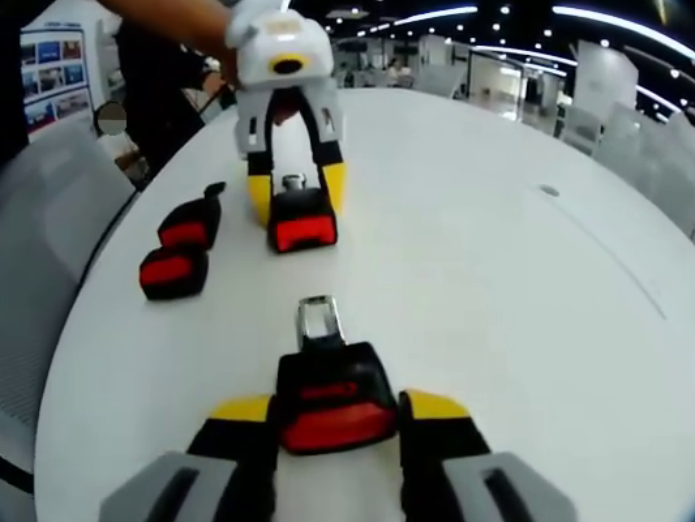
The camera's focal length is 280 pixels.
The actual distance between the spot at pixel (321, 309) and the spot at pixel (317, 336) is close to 0.021 m.
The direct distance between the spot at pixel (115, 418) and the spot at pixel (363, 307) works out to 0.177 m.
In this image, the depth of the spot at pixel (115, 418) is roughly 0.099 m.
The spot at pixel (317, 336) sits 0.151 m from the camera.
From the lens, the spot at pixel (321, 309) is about 0.169 m away.
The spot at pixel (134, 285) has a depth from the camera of 0.188 m.
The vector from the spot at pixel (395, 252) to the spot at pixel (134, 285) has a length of 0.227 m.
